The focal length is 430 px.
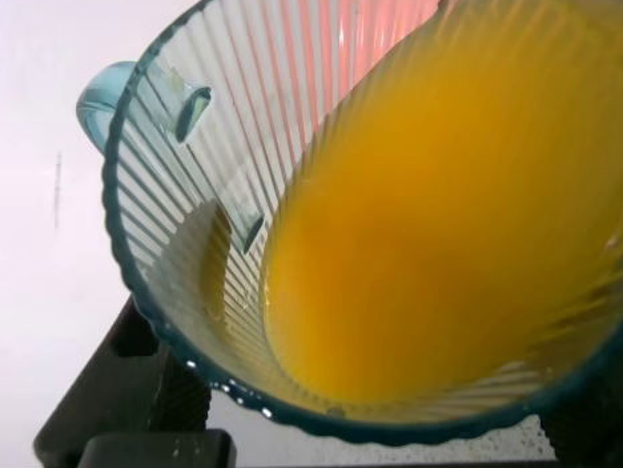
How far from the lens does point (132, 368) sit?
3.00 inches

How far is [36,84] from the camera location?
36.7 cm

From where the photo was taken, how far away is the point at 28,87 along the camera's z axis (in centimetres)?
36.9

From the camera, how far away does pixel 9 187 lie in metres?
0.384

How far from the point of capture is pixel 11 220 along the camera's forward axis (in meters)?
0.388

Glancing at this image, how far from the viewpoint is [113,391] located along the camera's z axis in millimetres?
72

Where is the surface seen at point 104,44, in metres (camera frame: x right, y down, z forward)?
(-0.167, -0.153, 0.350)

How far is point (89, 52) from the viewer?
0.353 m

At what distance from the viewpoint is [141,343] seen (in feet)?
0.264

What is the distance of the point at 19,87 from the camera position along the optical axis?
14.57 inches
